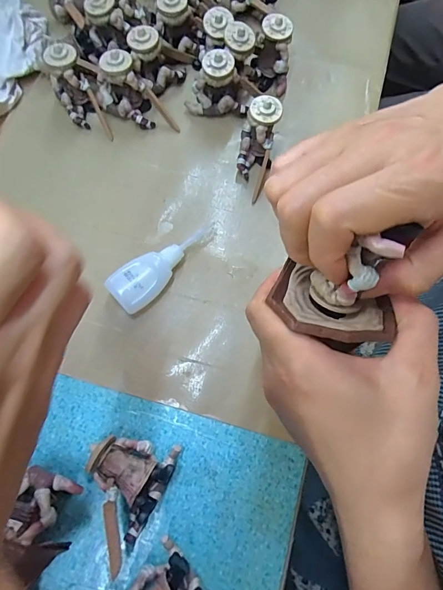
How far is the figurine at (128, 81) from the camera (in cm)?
34.0
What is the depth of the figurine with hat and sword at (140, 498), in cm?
25.4
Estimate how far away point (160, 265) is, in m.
0.298
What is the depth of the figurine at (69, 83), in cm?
33.4
